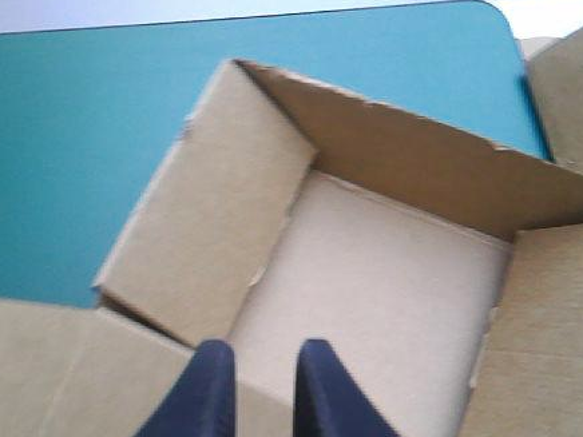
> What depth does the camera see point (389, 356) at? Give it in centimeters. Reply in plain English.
Point (389, 356) appears at a camera distance of 45.4 cm.
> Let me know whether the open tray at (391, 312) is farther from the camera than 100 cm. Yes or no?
no
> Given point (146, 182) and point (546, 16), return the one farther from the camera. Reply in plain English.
Of point (146, 182) and point (546, 16), the one farther from the camera is point (546, 16).
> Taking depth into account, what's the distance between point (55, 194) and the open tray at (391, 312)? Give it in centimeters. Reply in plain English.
Point (55, 194) and the open tray at (391, 312) are 26.6 cm apart.
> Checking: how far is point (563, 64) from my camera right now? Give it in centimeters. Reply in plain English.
The distance from the camera to point (563, 64) is 49.1 cm.
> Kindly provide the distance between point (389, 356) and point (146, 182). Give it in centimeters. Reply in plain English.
Point (389, 356) and point (146, 182) sit about 22.1 cm from each other.
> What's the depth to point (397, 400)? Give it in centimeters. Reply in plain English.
Point (397, 400) has a depth from the camera of 44.3 cm.
